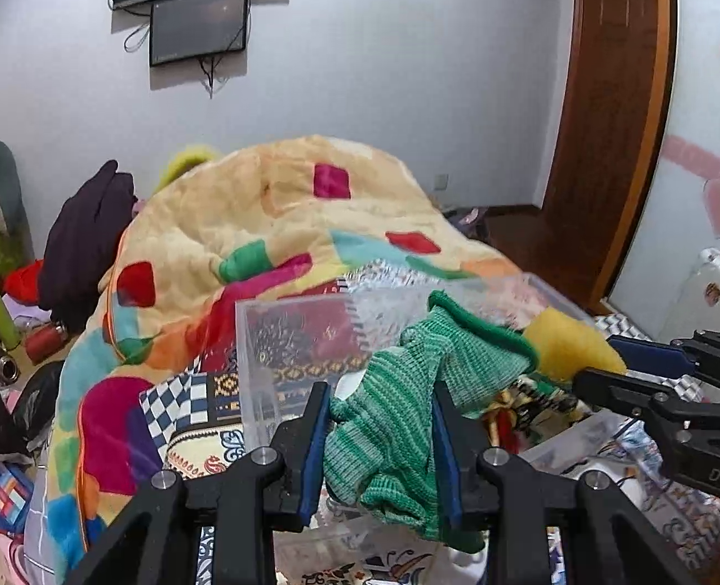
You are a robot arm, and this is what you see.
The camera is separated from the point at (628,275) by 1077 millimeters.
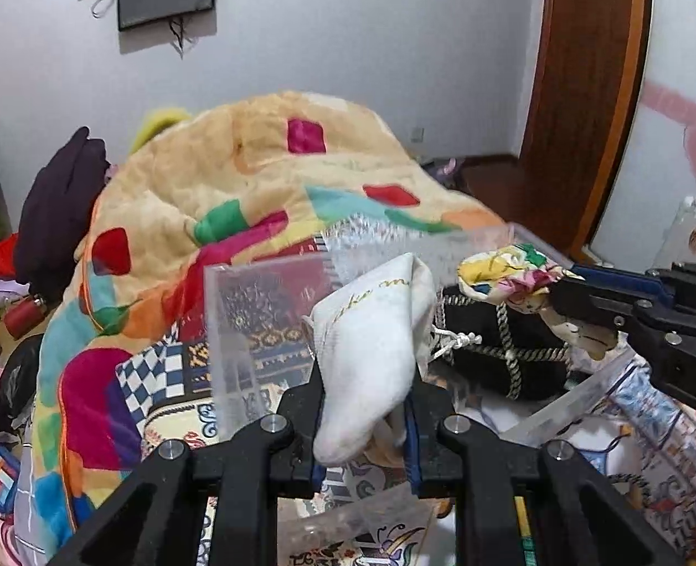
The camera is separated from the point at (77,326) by 401 millimeters.
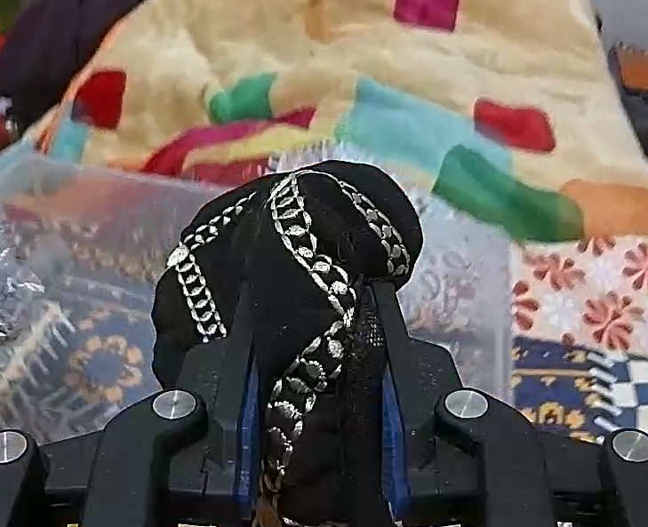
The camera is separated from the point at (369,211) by 135 millimeters.
